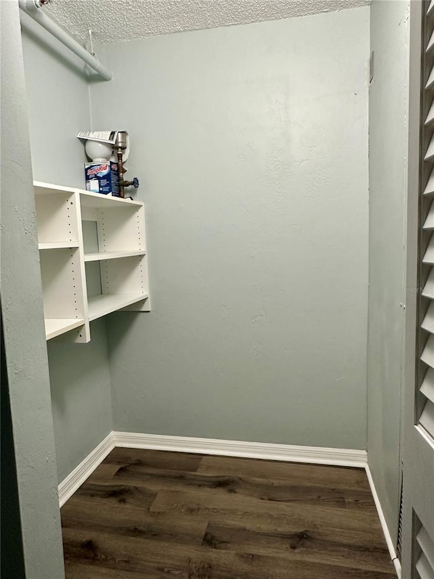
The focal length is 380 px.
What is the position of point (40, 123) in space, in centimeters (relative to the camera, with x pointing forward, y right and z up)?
(184, -85, 80)

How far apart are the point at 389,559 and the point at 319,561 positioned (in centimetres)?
27

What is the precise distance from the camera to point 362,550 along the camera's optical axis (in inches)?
61.3

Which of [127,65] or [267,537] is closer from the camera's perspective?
[267,537]

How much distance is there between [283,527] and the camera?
66.8 inches

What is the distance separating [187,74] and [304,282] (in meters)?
1.34

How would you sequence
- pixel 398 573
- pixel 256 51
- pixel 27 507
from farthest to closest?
pixel 256 51 > pixel 398 573 > pixel 27 507

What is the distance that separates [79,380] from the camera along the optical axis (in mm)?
2137

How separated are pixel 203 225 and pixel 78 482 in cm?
158

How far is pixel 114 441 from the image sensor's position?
96.9 inches

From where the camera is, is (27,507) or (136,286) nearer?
(27,507)

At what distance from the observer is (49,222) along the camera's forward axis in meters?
1.69

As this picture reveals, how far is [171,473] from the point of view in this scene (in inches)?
83.4

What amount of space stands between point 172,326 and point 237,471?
0.90 meters

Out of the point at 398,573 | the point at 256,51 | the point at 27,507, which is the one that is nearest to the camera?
the point at 27,507

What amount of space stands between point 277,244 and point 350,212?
0.42m

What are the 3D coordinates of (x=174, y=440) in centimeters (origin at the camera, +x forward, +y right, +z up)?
(237, -26, -95)

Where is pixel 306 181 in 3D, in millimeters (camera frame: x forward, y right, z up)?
(2070, 486, 588)

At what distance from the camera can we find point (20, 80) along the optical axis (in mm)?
895

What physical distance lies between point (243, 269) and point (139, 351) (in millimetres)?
835

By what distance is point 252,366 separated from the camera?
223cm

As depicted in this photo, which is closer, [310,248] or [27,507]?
[27,507]

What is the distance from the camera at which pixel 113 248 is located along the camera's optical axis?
234 centimetres
